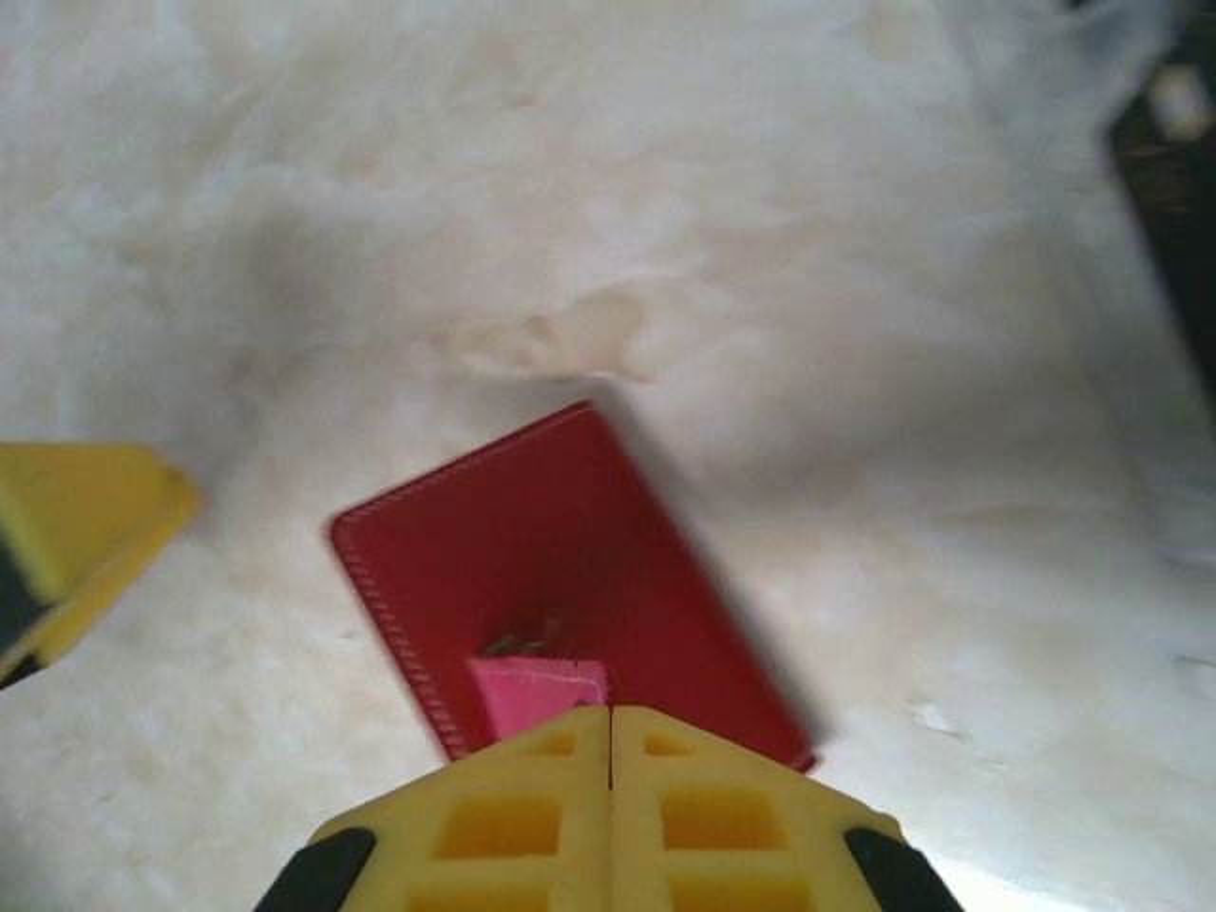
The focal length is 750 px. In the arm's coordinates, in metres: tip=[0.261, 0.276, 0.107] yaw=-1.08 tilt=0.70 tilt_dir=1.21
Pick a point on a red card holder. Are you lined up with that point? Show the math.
Red card holder: pixel (538, 532)
Going straight down, the gripper lands at: (809, 632)
Error right in the image: about -0.055 m
Error up in the image: about 0.024 m
Image right, in the arm's axes = (cos(yaw), sin(yaw)) = (cos(-1.08), sin(-1.08)) = (0.471, -0.882)
Image up, in the arm's axes = (-sin(yaw), cos(yaw)) = (0.882, 0.471)
Move = error right * image right + error up * image up = -0.055 * (0.471, -0.882) + 0.024 * (0.882, 0.471) = (-0.005, 0.060) m
Target = tip + move = (0.261, 0.276) + (-0.005, 0.060) = (0.256, 0.336) m
Distance to move = sqrt((-0.005)^2 + 0.060^2) = 0.060 m
Lined up (within 0.02 m)? 0.060 >= 0.02, so no
